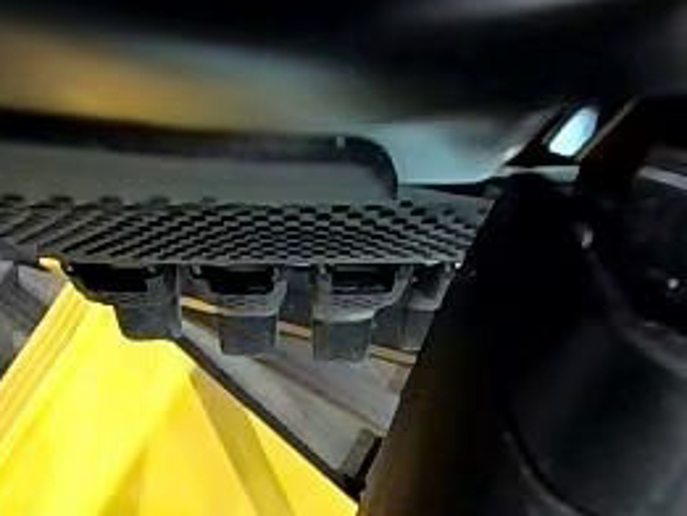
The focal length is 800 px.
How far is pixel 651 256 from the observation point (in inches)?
2.99

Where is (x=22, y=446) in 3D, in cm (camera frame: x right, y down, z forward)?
(-19.2, 11.2, 45.8)

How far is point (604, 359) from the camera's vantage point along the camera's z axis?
6.8 centimetres

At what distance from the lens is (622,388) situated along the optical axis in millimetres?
67

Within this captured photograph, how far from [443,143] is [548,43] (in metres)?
0.015

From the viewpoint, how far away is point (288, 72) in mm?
56

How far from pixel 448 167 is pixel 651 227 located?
0.020 meters

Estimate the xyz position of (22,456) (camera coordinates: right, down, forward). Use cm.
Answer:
(-19.3, 11.9, 45.9)

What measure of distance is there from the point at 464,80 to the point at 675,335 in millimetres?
29

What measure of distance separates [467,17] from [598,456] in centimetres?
3.8

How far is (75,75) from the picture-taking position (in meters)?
0.055

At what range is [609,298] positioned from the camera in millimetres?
70

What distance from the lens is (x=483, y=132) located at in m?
0.067

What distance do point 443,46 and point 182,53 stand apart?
0.055ft

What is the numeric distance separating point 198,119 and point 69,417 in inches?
17.96

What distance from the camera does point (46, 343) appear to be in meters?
0.485

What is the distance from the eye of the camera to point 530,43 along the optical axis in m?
0.055

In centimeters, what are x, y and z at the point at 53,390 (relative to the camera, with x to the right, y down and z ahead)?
(-17.4, 8.0, 46.7)
